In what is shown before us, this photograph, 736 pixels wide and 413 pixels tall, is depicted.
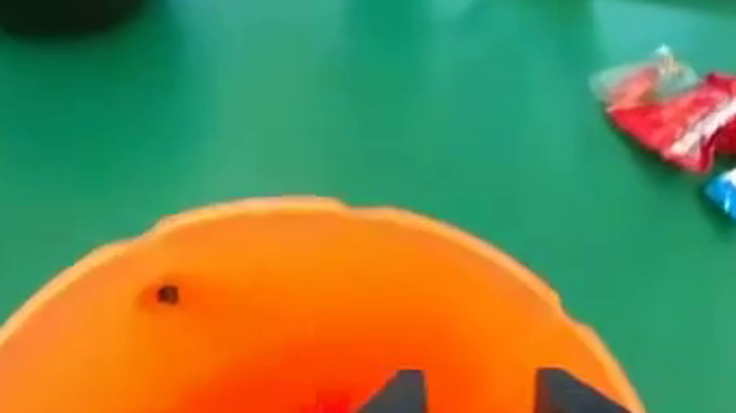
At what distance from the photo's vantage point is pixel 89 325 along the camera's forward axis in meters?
0.196

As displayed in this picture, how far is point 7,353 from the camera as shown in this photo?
0.567 feet

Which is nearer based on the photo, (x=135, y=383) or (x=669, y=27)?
(x=135, y=383)

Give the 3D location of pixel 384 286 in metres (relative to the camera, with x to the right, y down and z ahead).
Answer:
(0.005, 0.025, 0.219)

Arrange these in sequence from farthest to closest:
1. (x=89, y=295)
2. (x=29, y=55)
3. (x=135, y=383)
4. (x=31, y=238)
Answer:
(x=29, y=55) > (x=31, y=238) > (x=135, y=383) > (x=89, y=295)

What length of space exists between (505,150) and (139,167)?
0.203 meters

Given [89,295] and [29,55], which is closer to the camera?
[89,295]

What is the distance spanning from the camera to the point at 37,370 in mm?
183

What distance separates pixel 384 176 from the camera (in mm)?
389

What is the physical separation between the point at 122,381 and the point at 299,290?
0.201 feet

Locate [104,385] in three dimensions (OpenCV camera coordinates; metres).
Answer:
(-0.079, 0.054, 0.209)

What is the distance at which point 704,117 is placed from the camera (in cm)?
41.2

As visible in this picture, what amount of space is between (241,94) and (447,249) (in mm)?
246

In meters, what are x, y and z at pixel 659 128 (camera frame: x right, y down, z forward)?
(0.173, -0.046, 0.416)

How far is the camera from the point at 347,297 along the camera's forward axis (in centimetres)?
22.4

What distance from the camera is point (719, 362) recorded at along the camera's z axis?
13.19 inches

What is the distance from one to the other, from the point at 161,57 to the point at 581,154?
0.254 metres

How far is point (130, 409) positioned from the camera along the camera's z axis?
22.3 cm

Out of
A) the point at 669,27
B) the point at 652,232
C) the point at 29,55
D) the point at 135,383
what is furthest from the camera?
the point at 669,27

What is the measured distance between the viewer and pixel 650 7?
1.652 feet

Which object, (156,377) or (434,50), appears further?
(434,50)

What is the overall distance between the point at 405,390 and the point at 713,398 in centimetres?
28.9

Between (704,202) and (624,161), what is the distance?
5.1 centimetres
